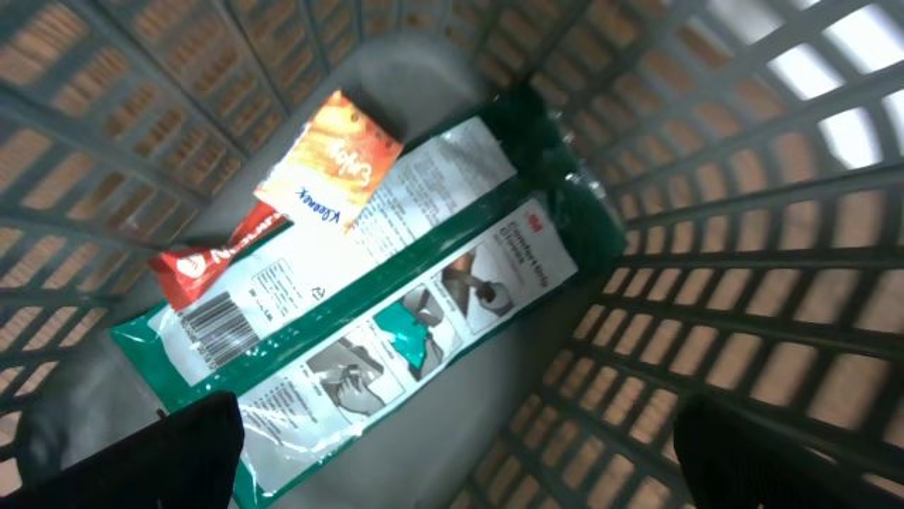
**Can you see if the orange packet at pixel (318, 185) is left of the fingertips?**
Yes

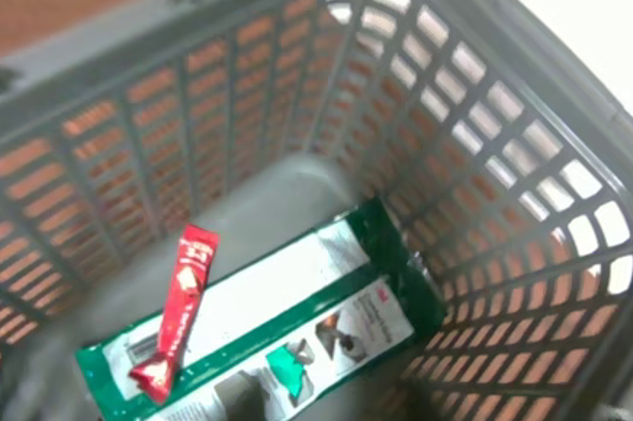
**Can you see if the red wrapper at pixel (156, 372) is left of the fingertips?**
Yes

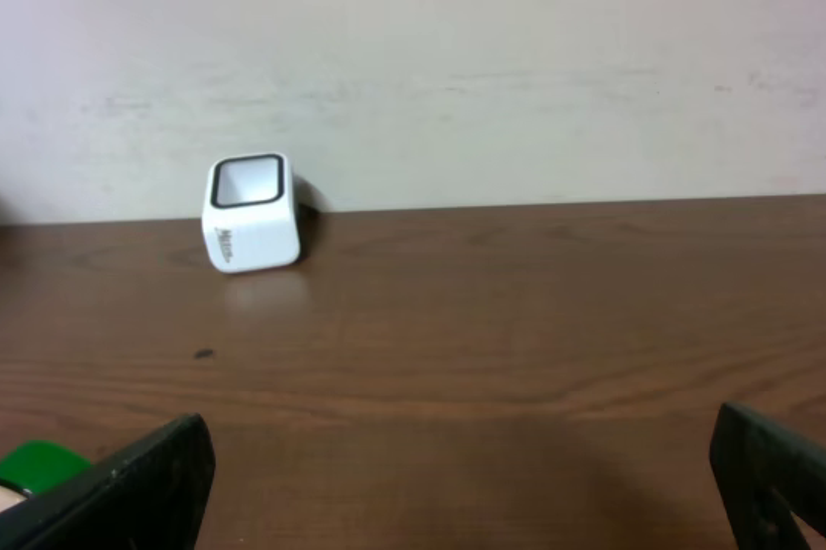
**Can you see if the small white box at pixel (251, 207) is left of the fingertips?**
Yes

